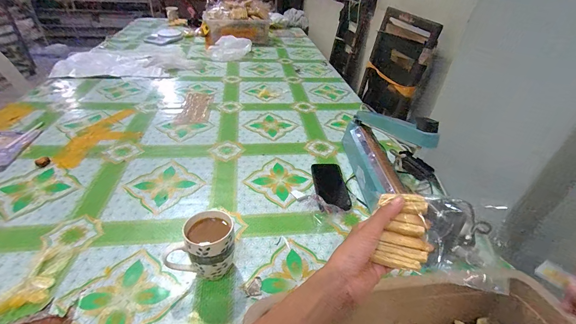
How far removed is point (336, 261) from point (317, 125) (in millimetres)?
720

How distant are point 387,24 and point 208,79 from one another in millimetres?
798

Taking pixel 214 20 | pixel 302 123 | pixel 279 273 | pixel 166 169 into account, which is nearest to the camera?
pixel 279 273

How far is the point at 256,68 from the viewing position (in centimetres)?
145.0

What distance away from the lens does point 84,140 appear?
80.0 cm

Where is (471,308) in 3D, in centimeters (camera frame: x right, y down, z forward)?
(30.8, 24.6, 46.0)

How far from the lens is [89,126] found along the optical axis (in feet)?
2.95

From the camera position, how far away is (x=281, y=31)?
2.11 m

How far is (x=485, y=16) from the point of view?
58.9 cm

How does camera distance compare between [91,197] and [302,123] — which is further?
[302,123]

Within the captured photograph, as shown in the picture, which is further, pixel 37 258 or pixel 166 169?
pixel 166 169

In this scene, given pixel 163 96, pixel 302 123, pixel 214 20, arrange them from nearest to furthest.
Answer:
pixel 302 123 < pixel 163 96 < pixel 214 20

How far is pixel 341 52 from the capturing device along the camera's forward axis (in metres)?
1.57

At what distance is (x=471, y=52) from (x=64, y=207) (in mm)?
997

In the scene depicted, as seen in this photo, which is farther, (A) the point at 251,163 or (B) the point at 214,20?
(B) the point at 214,20

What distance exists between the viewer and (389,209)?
32.0cm

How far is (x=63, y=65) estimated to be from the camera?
1233mm

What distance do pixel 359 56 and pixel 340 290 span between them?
4.426ft

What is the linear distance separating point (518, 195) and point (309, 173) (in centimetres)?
45.8

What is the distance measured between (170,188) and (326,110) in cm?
66.0

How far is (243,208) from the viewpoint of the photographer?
2.106 ft

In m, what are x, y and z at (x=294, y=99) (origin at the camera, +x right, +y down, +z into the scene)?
(0.029, -0.262, 1.160)

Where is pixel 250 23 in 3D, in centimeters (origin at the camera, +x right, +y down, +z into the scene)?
(-22.8, -83.1, 164.7)
